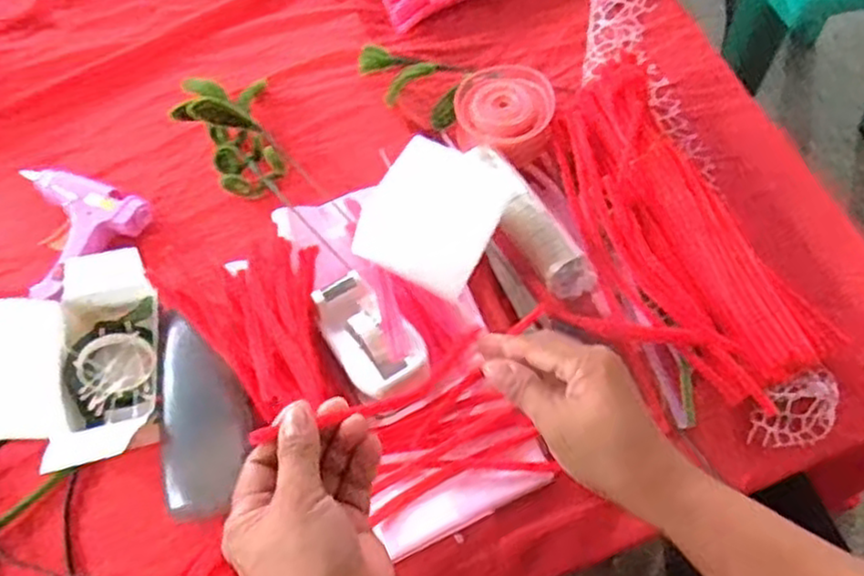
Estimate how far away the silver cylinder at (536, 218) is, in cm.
58.2
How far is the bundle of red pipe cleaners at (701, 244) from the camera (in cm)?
56.8
